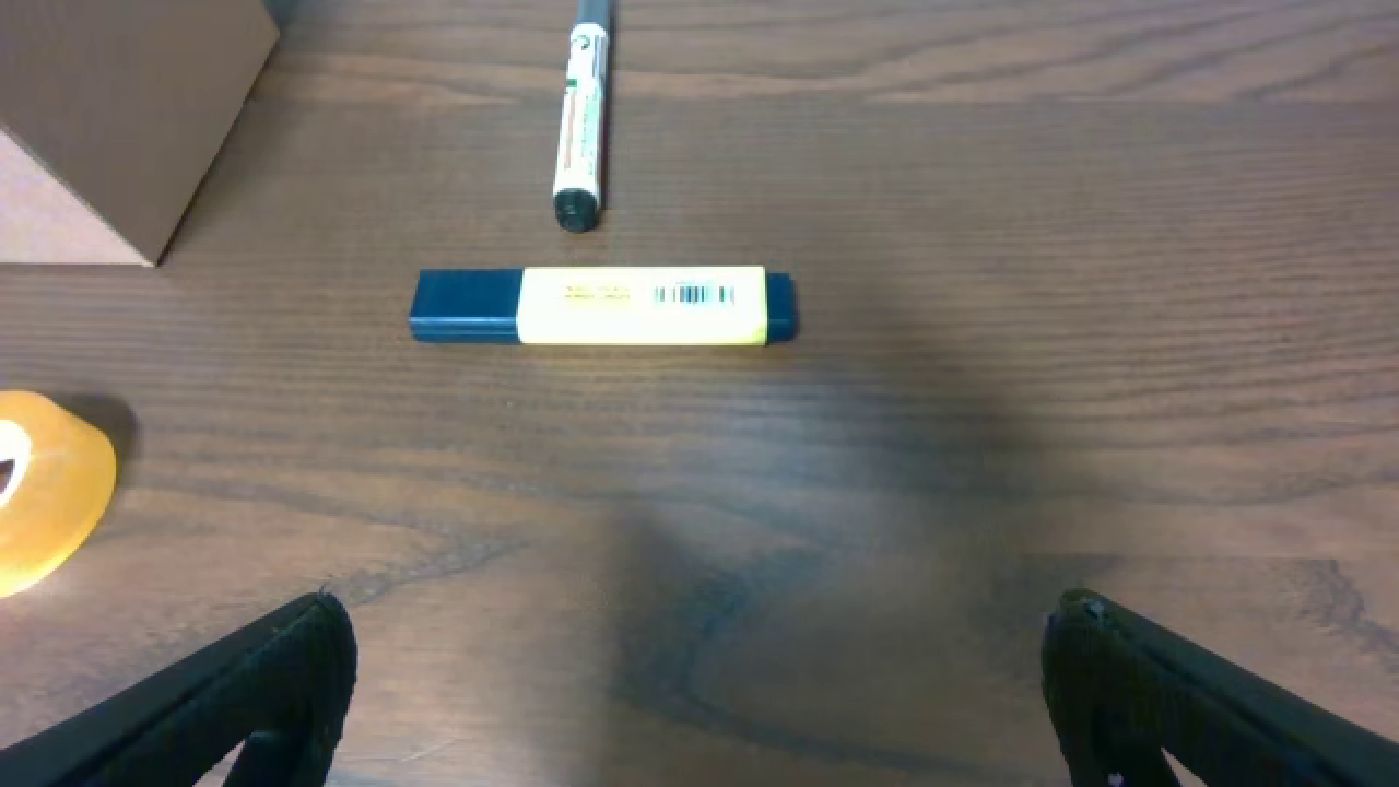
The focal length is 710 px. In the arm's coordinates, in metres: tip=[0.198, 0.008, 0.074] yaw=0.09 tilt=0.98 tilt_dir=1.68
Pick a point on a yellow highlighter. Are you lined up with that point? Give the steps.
Yellow highlighter: pixel (521, 304)
Going straight down, the gripper lands at: (706, 726)
Error right in the picture ≈ -0.055 m
Error up in the picture ≈ 0.114 m
Picture right, in the arm's axes = (cos(yaw), sin(yaw)) = (cos(0.09), sin(0.09)) = (0.996, 0.090)
Picture up, in the arm's axes = (-sin(yaw), cos(yaw)) = (-0.090, 0.996)
Move = error right × picture right + error up × picture up = -0.055 × (0.996, 0.090) + 0.114 × (-0.090, 0.996) = (-0.065, 0.109) m
New position = tip + move = (0.198, 0.008) + (-0.065, 0.109) = (0.133, 0.117) m
Distance to move = √((-0.065)² + 0.109²) = 0.127 m
Lined up (within 0.02 m)? 0.127 ≥ 0.02, so no
